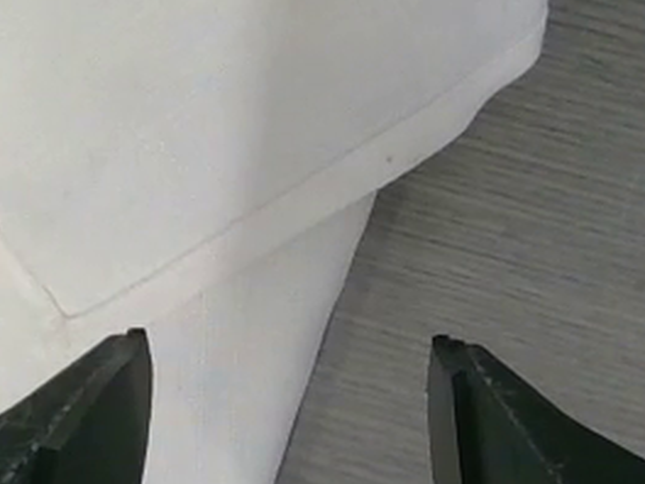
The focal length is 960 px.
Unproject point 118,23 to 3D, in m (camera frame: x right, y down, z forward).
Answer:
(-0.043, -0.046, 0.202)

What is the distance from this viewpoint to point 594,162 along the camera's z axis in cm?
22.6

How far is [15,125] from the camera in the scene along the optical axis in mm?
217

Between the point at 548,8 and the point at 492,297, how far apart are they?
7.0cm

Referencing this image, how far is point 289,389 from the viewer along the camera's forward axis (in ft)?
0.783

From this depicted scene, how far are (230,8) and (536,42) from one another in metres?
0.065

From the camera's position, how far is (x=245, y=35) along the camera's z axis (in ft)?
0.654

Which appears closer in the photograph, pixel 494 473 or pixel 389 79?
pixel 494 473

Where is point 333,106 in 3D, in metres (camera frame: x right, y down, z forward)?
(0.002, -0.029, 0.204)

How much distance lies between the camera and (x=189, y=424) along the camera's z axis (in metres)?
0.231

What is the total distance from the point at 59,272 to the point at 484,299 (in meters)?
0.104

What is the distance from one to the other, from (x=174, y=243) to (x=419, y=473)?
9.2 centimetres

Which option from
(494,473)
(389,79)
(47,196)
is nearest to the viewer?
(494,473)

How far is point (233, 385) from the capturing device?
0.753 ft

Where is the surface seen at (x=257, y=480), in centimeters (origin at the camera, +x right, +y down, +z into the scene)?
(-1.6, 6.0, 24.1)

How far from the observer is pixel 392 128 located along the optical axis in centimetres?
20.4

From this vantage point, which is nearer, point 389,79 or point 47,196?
point 389,79

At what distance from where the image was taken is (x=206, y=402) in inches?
9.03

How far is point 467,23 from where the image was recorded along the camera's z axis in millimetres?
199

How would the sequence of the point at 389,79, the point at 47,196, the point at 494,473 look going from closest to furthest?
the point at 494,473, the point at 389,79, the point at 47,196

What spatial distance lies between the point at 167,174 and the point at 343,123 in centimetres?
4.1

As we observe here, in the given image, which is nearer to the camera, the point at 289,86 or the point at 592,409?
the point at 289,86

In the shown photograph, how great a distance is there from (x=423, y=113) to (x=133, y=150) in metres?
0.065
